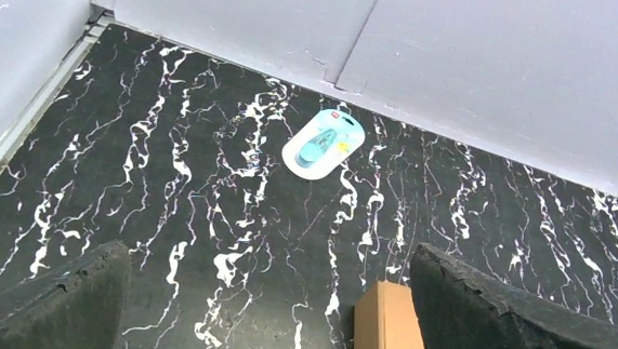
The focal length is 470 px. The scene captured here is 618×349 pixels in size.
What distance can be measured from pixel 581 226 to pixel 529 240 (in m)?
0.126

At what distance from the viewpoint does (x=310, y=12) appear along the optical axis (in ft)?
2.260

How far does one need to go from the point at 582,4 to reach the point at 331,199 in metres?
0.422

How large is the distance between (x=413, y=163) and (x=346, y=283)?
0.844ft

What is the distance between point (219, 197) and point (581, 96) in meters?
0.575

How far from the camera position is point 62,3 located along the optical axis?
0.613 metres

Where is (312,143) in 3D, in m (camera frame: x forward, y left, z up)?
(0.666, -0.003, 0.044)

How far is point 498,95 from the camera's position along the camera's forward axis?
2.483ft

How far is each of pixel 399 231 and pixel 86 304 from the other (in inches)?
21.19

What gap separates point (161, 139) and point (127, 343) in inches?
10.24

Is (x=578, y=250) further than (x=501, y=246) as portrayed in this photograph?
Yes

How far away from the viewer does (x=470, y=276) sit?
11.4 centimetres

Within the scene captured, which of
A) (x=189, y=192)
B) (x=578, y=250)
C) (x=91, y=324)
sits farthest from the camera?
(x=578, y=250)

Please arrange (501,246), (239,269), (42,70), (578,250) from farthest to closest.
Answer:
(578,250), (501,246), (42,70), (239,269)

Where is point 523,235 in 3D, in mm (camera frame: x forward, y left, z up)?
(699, -311, -89)

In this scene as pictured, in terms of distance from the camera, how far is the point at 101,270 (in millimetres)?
120

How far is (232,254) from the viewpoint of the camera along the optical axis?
0.510 m

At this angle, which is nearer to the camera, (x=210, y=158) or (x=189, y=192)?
(x=189, y=192)

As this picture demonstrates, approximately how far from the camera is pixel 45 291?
0.314 feet

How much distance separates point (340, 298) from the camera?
52.1 cm

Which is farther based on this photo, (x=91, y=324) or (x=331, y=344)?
(x=331, y=344)

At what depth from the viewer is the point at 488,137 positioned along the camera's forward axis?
0.807 m

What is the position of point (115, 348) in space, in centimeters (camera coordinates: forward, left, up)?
(40.5, 17.6, -15.8)
